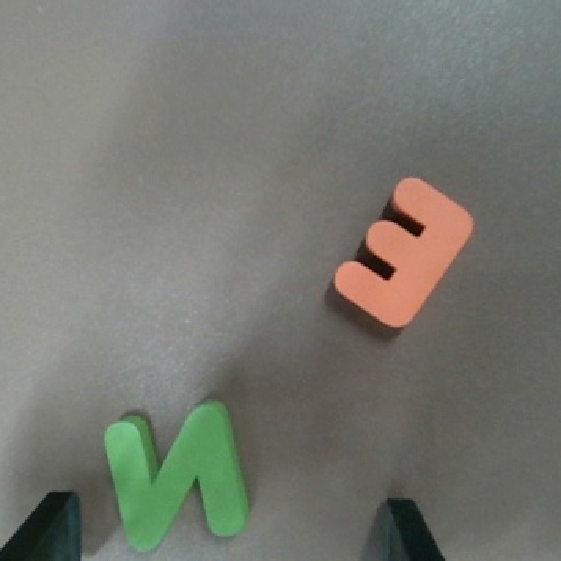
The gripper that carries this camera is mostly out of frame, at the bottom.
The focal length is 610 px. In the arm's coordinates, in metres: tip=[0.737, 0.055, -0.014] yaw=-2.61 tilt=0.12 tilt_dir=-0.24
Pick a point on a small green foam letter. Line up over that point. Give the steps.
Small green foam letter: pixel (201, 458)
Spot straight below the gripper: (229, 534)
Gap right in the picture ≈ -0.002 m
Gap up in the picture ≈ 0.026 m
Picture right, in the arm's axes = (cos(yaw), sin(yaw)) = (cos(-2.61), sin(-2.61)) = (-0.862, -0.507)
Picture up, in the arm's axes = (-sin(yaw), cos(yaw)) = (0.507, -0.862)
Move = gap right * picture right + gap up * picture up = -0.002 * (-0.862, -0.507) + 0.026 * (0.507, -0.862) = (0.015, -0.021) m
Goal = tip + move = (0.737, 0.055) + (0.015, -0.021) = (0.752, 0.034) m
Distance to move = sqrt(0.015^2 + (-0.021)^2) = 0.026 m
Lined up to begin with (within 0.02 m)? 0.026 >= 0.02, so no
